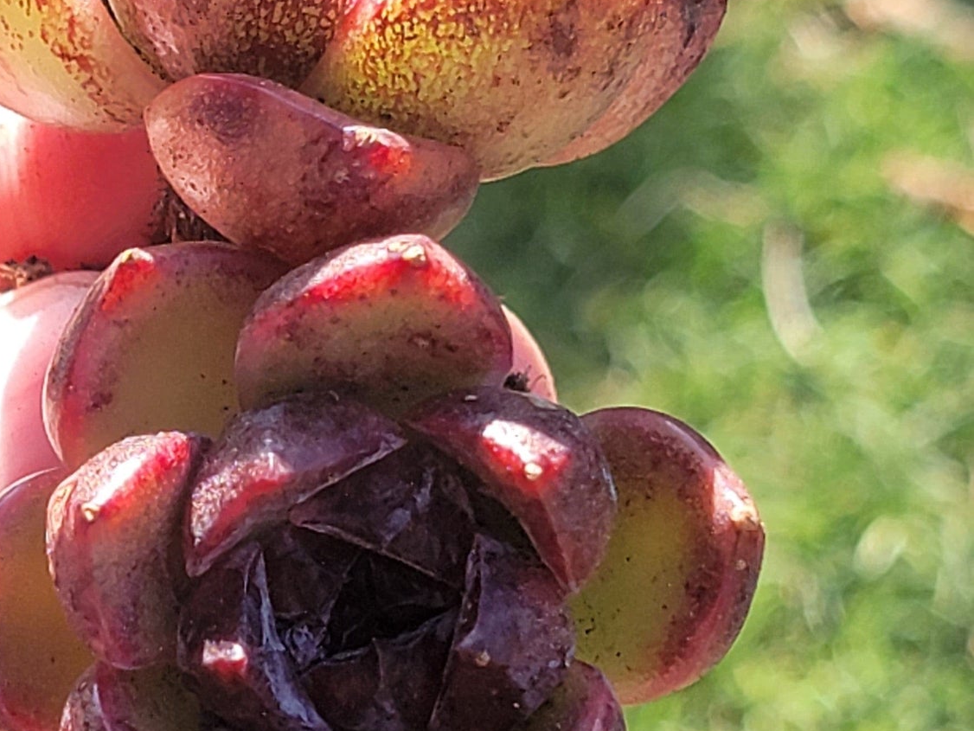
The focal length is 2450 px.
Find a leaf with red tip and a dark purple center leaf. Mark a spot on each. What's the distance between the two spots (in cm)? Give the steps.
Leaf with red tip: at (496, 45), depth ~ 12.8 cm
Dark purple center leaf: at (244, 654), depth ~ 12.4 cm
Offset in the image plane ~ 3.4 cm
Depth offset = 12.8 - 12.4 = 0.4 cm
Distance = sqrt(offset in the image plane**2 + depth offset**2) = sqrt(3.4**2 + 0.4**2) = 3.4 cm
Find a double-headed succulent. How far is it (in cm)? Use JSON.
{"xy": [321, 112], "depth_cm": 12.8}
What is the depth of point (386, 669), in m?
0.127
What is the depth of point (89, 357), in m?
0.131
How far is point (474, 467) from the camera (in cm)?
12.5
